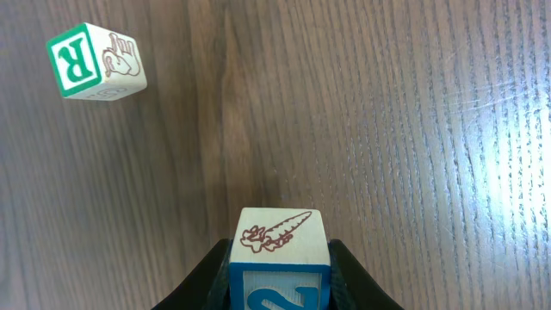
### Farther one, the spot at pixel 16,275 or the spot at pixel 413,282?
The spot at pixel 16,275.

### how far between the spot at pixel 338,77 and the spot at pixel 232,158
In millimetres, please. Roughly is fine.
Approximately 69 millimeters.

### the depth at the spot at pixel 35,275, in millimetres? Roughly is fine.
Approximately 215 millimeters.

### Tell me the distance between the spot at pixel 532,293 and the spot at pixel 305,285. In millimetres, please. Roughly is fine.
Approximately 113 millimeters.

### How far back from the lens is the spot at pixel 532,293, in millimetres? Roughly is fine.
Approximately 120 millimeters.

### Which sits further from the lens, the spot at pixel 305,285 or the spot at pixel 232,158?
The spot at pixel 232,158.

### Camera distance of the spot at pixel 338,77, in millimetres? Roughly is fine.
Approximately 132 millimeters.

